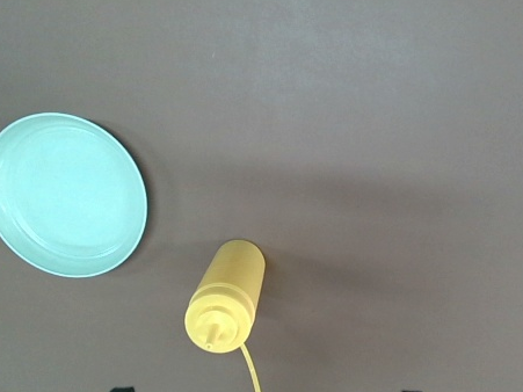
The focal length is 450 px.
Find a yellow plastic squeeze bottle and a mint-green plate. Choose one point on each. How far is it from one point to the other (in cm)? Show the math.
Yellow plastic squeeze bottle: pixel (220, 313), depth ≈ 40.5 cm
Mint-green plate: pixel (63, 186), depth ≈ 54.4 cm
Difference in the image plane ≈ 25.5 cm
Depth difference = 54.4 − 40.5 = 13.9 cm
Total distance = √(difference in the image plane² + depth difference²) = √(25.5² + 13.9²) = 29.0 cm
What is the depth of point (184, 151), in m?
0.531
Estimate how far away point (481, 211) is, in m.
0.538
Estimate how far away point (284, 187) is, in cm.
53.9
